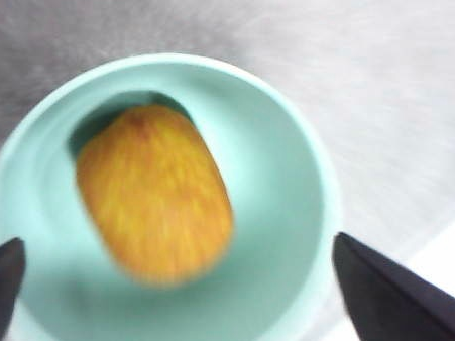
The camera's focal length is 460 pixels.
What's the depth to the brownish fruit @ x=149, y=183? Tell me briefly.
166 millimeters or so.
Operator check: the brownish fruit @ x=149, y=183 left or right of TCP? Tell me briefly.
It's left for the brownish fruit @ x=149, y=183.
